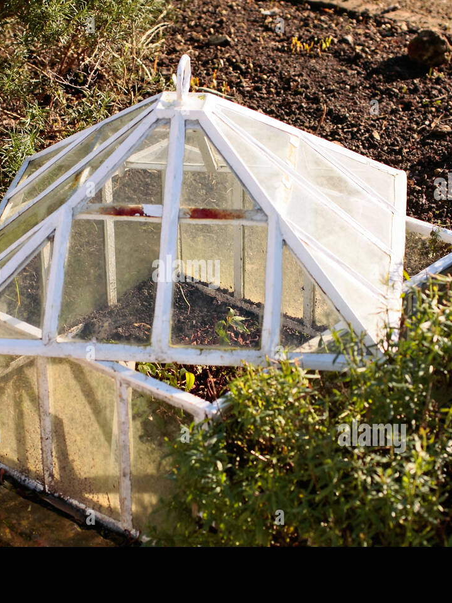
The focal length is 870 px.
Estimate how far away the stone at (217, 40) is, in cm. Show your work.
Edge pixels: (207, 40), (230, 41)
Actual size ≈ 20.5 cm
Size in the image = √((230 − 207)² + (41 − 40)²) = 23 px
Distance = focal length × actual size ÷ size in the image = 870 × 20.5 ÷ 23 = 775.4 cm
